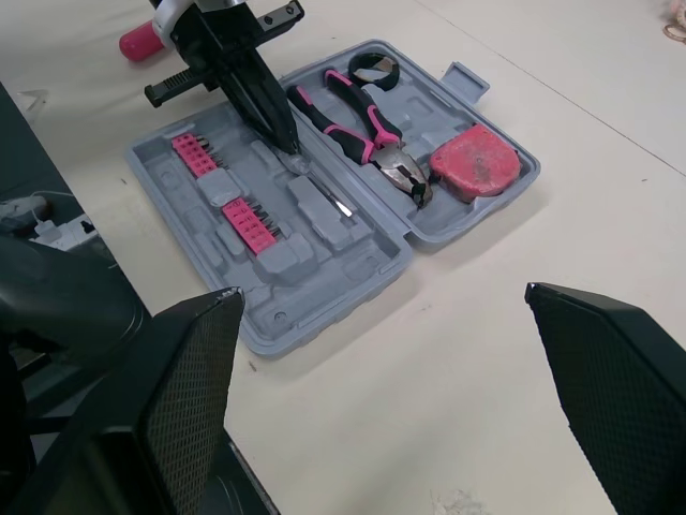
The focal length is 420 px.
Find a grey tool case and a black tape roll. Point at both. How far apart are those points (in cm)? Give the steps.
Grey tool case: at (332, 260), depth ≈ 27.3 cm
Black tape roll: at (372, 59), depth ≈ 37.9 cm
Offset across the image ≈ 18.5 cm
Depth offset = 37.9 - 27.3 = 10.6 cm
Straight-line distance = sqrt(offset across the image^2 + depth offset^2) = sqrt(18.5^2 + 10.6^2) = 21.3 cm
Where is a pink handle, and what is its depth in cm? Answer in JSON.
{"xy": [139, 43], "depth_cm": 37.7}
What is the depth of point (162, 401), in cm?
6.0
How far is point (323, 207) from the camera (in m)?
0.29
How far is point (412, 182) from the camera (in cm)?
30.3
